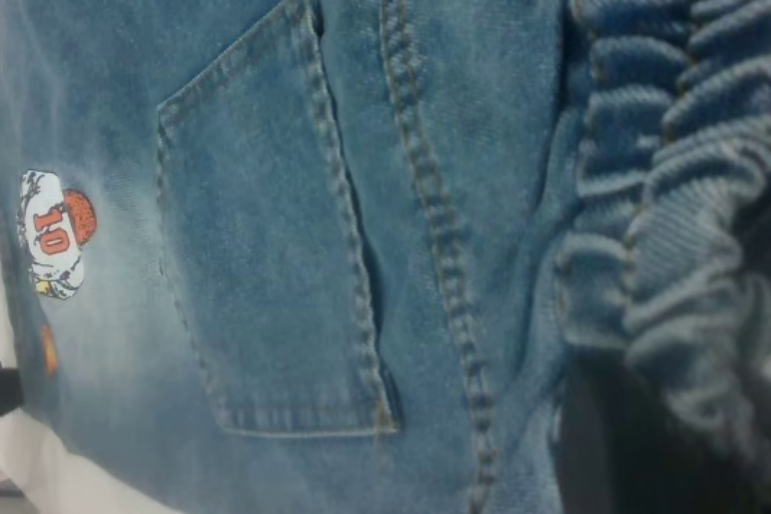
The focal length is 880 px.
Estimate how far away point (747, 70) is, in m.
0.134
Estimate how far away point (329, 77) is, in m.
0.222
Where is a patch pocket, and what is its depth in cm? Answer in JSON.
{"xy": [262, 243], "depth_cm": 26.8}
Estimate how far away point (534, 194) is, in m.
0.167
